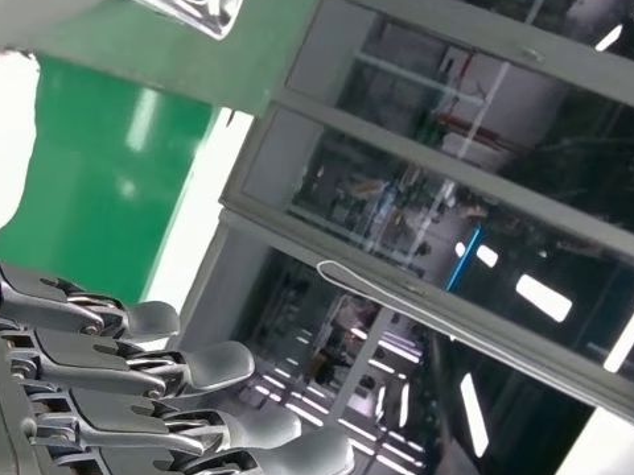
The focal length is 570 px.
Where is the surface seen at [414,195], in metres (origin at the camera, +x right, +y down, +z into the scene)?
(0.461, -0.203, 2.906)

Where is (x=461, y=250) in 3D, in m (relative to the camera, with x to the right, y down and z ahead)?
(0.677, 0.061, 2.868)

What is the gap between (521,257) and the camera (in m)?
2.822

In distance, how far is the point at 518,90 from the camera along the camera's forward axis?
9.294ft

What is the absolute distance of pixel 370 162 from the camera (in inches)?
115.57

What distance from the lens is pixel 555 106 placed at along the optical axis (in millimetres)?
2798

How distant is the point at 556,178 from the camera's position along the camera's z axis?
2.811 metres

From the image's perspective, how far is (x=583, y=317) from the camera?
275.7 cm

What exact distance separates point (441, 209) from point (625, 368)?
103.4cm

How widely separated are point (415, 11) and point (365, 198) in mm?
936

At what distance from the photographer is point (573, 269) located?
2772mm

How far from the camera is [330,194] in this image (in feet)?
9.756

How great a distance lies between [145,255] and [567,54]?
2.459 metres

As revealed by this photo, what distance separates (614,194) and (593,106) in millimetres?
407

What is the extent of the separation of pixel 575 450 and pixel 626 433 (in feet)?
0.695

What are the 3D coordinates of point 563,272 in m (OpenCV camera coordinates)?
(1.100, 0.161, 2.780)

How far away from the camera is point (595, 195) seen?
9.087ft
